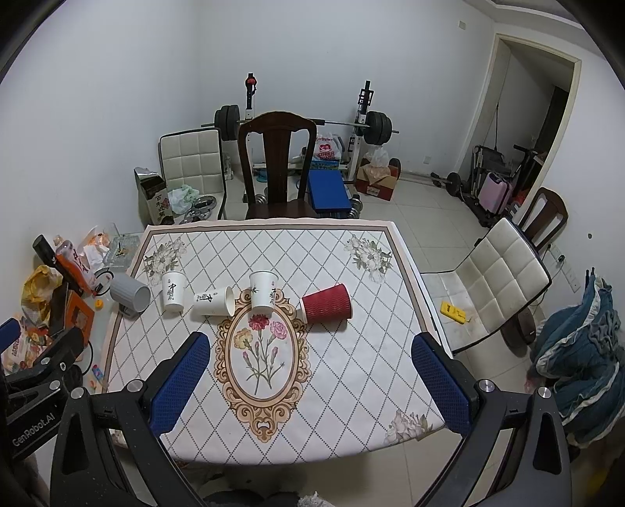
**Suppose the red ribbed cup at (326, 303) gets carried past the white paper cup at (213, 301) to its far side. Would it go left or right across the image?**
Left.

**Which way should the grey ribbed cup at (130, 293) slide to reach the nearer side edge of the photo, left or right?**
Left.

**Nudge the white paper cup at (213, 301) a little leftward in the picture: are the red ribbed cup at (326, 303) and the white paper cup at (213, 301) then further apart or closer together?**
Further apart.

